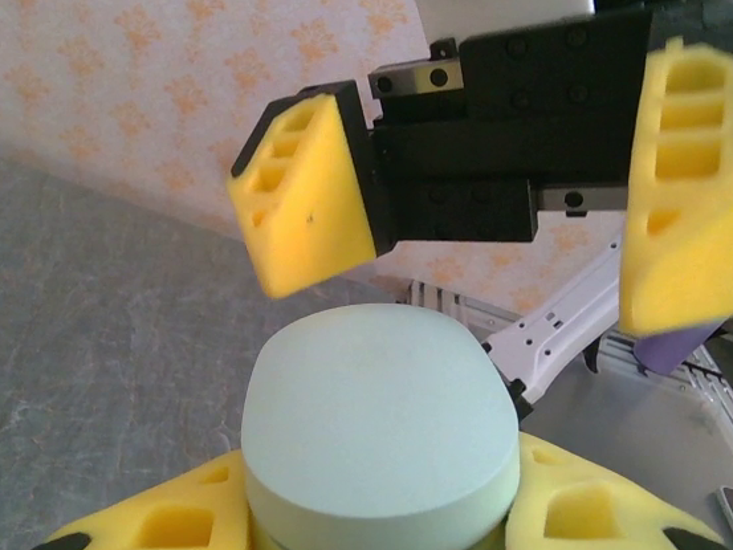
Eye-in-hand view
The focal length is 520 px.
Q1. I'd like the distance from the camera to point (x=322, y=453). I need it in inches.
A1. 3

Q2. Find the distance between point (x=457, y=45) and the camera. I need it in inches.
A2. 7

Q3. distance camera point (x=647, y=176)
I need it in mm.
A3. 97

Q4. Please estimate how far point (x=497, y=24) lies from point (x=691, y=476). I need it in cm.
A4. 74

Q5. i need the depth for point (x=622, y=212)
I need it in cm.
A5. 72

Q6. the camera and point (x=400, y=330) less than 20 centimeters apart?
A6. Yes

